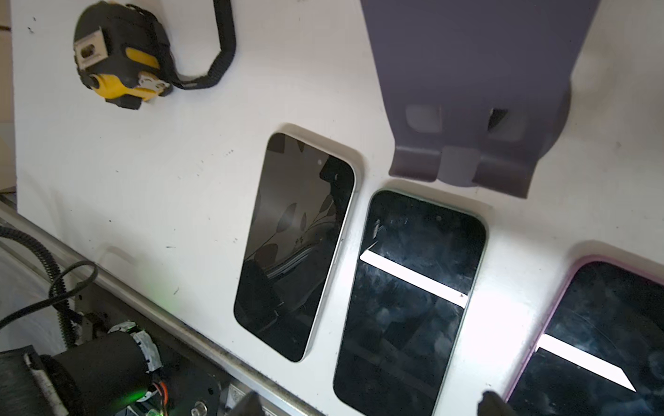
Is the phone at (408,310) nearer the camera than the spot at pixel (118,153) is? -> yes
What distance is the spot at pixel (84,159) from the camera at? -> 34.3 cm
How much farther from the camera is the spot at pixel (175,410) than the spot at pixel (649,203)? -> 16.5 cm
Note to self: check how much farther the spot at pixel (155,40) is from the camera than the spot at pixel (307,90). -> 4.8 cm
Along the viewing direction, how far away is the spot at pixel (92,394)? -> 25.8 cm
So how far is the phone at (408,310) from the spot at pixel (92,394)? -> 24.9 cm
